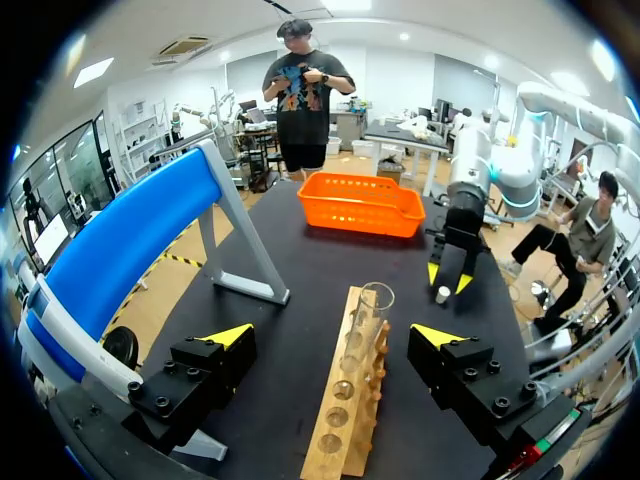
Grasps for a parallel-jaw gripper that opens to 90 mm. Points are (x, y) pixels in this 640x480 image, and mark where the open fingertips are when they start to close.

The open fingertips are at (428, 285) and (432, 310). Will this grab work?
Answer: No

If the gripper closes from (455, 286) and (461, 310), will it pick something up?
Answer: No

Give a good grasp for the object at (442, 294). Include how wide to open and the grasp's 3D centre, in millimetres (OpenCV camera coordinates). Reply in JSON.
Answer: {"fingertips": [[431, 292], [449, 304]], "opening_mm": 42, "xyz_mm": [205, 89, 350]}

